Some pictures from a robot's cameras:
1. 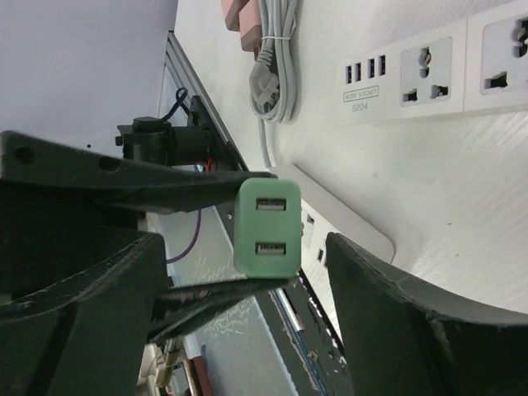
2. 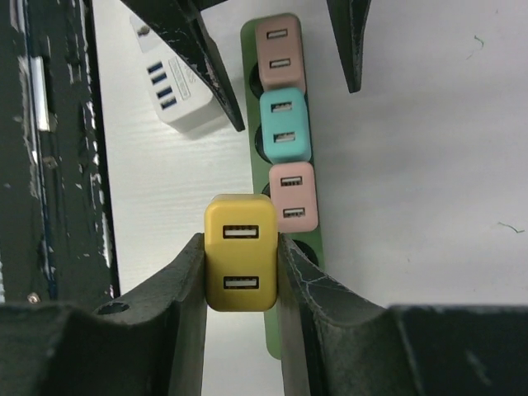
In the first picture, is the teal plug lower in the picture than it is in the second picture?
yes

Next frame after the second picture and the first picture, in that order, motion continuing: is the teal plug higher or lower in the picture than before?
lower

